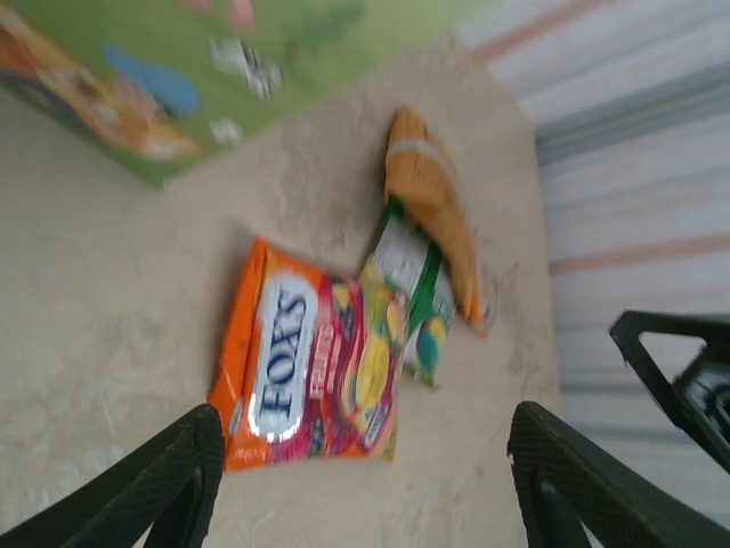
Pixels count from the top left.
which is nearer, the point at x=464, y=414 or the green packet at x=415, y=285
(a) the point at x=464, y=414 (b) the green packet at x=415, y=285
b
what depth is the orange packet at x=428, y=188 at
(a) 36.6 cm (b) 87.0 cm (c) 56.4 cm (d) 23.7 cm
a
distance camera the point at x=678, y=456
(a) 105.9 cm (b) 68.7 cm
b
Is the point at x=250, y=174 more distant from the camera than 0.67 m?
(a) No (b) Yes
a
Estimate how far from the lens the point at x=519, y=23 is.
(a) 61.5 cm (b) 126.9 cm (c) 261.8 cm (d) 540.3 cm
a
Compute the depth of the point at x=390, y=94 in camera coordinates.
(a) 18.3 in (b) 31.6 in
a
